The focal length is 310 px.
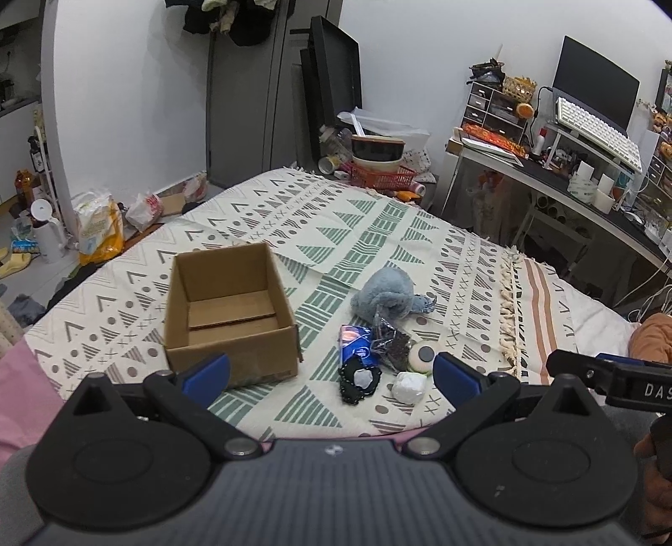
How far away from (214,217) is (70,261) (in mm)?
1054

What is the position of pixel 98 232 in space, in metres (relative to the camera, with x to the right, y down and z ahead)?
(-1.020, -0.208, 1.072)

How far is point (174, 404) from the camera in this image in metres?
0.073

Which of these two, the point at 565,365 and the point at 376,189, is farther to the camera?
the point at 376,189

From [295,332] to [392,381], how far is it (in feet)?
0.561

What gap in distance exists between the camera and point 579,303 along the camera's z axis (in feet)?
2.109

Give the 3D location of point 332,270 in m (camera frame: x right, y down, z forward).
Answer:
(0.000, -0.018, 0.594)

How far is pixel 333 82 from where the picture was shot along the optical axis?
889mm

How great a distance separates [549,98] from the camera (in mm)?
773

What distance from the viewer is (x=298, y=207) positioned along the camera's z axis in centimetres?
76.4

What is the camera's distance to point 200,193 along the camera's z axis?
1614 millimetres

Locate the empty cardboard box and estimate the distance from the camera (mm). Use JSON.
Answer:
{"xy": [229, 311], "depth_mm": 488}

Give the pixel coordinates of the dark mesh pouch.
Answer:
(392, 342)

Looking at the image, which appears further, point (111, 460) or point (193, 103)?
point (193, 103)

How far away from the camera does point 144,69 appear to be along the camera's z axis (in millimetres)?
1035

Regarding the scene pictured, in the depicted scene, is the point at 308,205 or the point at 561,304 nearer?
the point at 561,304

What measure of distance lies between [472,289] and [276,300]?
0.409 meters

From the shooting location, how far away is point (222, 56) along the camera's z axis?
131.3 centimetres

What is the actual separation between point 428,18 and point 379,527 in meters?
1.367
